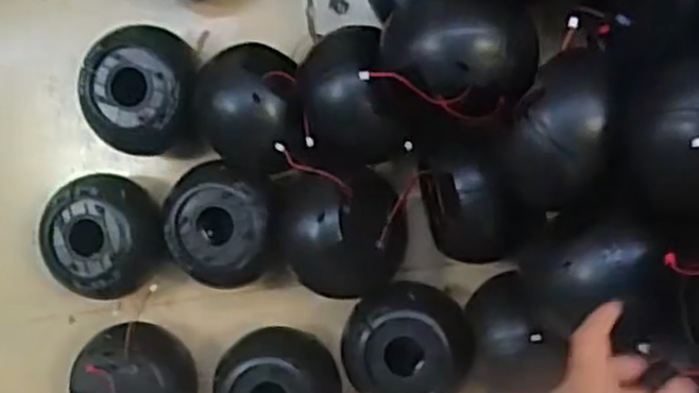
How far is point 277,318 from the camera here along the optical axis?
85.6 centimetres

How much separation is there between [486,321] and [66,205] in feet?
1.421

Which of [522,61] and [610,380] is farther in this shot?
[522,61]

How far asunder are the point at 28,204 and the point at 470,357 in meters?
0.524

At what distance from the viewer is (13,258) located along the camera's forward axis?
89.3 cm

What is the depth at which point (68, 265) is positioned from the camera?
79.0cm

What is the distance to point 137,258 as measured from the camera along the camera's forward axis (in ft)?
2.669

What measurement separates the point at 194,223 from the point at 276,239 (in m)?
0.087

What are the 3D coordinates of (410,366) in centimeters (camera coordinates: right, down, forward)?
(6.0, 17.0, 77.3)

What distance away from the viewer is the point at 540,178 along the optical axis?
0.613 metres

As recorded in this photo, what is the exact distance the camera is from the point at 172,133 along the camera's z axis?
79.4cm

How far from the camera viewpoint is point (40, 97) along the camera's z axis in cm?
88.6

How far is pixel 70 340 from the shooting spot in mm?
885

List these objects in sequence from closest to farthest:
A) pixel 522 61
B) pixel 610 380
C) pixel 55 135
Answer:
pixel 610 380 → pixel 522 61 → pixel 55 135

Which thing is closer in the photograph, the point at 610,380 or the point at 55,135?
the point at 610,380

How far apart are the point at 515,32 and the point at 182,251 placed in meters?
0.383

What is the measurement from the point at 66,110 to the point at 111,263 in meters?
0.208

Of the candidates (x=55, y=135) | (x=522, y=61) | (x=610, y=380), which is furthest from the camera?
(x=55, y=135)

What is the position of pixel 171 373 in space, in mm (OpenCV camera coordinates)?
(-186, 185, 806)

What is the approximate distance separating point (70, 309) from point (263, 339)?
248 millimetres

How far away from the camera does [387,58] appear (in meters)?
0.664

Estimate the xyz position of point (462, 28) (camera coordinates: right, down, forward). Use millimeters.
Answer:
(90, -133, 642)
